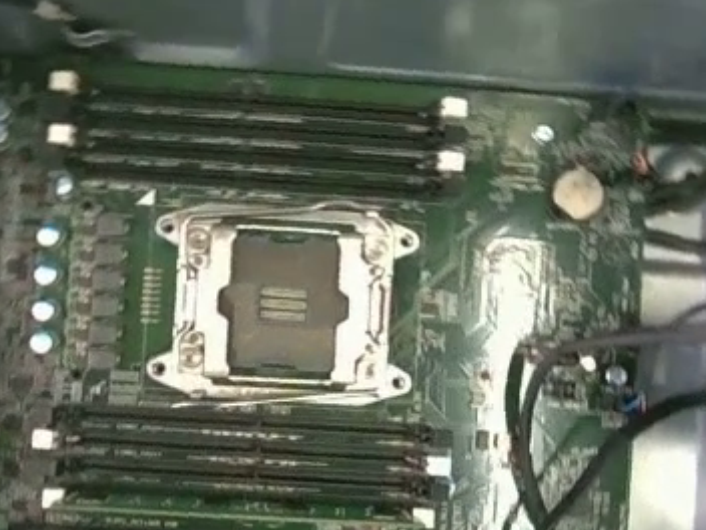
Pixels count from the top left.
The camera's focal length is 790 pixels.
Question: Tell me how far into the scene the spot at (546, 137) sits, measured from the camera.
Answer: about 332 mm

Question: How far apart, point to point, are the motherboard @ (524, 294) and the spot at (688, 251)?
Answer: about 80 mm

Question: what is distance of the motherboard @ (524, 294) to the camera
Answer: about 325 mm

